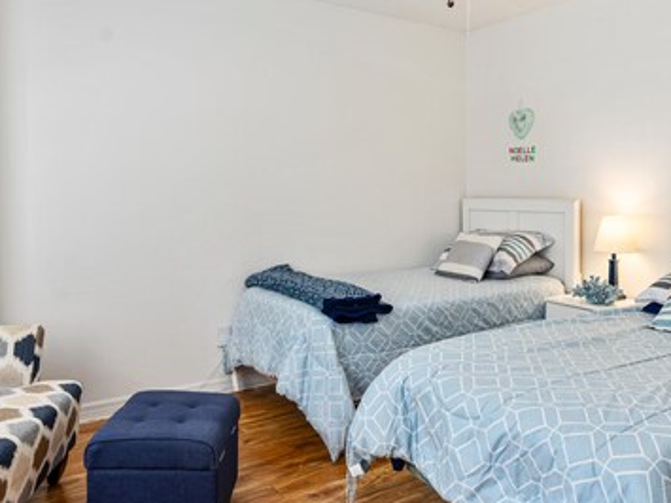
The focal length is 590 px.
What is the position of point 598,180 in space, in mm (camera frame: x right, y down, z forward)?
(1672, -459, 3752)

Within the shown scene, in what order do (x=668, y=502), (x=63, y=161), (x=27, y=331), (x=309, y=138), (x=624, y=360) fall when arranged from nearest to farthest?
(x=668, y=502), (x=624, y=360), (x=27, y=331), (x=63, y=161), (x=309, y=138)

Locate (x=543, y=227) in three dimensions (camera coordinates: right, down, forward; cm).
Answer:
(140, -17, 400)

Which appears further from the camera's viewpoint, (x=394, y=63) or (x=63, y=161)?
(x=394, y=63)

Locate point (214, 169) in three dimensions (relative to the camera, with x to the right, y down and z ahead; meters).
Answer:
(-0.72, -0.50, 3.53)

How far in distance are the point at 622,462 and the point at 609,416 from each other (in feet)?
0.59

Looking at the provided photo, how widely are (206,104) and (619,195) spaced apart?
257cm

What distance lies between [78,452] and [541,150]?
334 cm

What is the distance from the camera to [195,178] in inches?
137

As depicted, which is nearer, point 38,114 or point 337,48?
point 38,114

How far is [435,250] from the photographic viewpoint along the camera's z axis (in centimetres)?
455

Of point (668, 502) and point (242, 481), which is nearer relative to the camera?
point (668, 502)

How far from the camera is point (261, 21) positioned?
3.60m

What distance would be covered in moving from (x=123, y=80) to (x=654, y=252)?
3.18 meters

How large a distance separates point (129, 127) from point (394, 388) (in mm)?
2079

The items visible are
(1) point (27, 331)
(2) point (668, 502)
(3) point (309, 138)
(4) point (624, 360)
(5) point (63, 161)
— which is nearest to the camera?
(2) point (668, 502)

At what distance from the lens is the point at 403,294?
3355 mm

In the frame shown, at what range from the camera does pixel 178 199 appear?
135 inches

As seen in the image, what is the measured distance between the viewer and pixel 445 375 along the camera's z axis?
2.05 meters

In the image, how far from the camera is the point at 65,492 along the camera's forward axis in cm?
260

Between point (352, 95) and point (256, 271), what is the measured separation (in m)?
1.38

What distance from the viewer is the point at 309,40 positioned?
3806mm

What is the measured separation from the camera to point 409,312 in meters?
3.08
